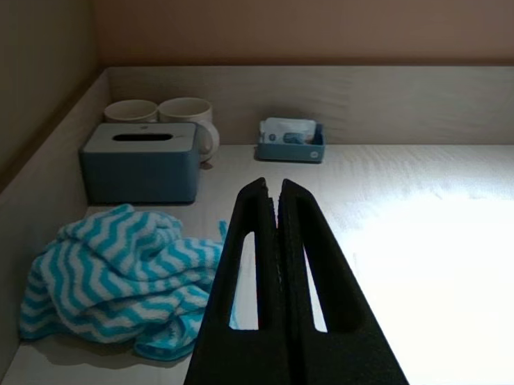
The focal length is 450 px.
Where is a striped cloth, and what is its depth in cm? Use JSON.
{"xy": [122, 274], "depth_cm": 43.9}
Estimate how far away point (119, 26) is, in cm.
74.8
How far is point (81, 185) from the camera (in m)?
0.639
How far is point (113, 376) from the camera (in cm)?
43.3
